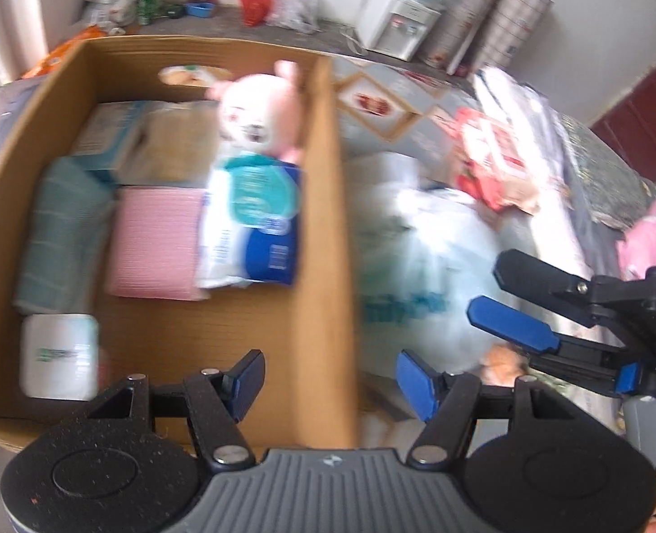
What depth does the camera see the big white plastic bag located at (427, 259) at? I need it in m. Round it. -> 0.27 m
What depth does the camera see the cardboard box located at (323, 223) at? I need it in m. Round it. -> 0.25 m
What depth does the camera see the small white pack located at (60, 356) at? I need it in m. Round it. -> 0.17 m
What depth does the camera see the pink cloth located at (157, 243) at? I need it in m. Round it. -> 0.27 m
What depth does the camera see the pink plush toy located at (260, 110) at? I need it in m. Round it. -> 0.30 m
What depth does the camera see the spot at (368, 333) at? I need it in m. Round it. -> 0.26 m
